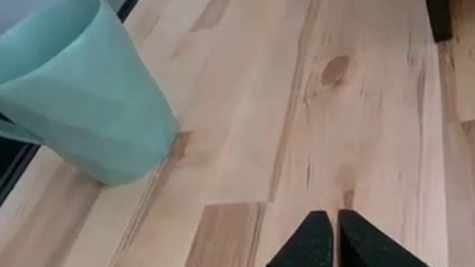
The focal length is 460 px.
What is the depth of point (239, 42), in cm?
37.0
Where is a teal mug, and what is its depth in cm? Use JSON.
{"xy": [60, 74], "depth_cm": 23.4}
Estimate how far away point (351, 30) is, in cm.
32.6
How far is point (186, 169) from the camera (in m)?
0.291
